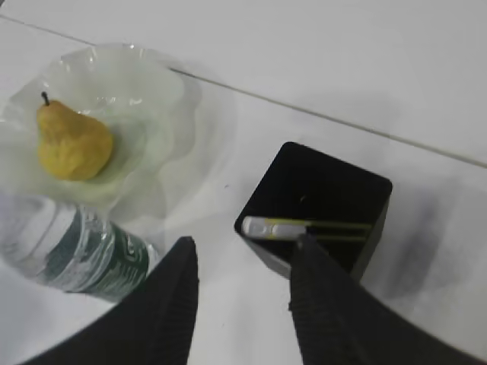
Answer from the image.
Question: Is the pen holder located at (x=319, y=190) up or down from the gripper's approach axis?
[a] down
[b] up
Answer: a

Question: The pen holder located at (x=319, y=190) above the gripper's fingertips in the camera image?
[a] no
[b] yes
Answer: b

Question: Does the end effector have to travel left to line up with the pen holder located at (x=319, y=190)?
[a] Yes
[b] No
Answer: b

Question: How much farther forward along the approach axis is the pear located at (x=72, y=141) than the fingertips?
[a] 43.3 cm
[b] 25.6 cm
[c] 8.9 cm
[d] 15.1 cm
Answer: b

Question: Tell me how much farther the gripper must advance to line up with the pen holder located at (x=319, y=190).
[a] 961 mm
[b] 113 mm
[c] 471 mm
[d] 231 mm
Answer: b

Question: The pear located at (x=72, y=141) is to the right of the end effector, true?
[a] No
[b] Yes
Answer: a

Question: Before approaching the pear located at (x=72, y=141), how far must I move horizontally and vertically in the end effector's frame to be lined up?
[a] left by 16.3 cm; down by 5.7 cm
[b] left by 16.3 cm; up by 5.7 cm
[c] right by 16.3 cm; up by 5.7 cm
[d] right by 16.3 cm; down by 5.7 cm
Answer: a

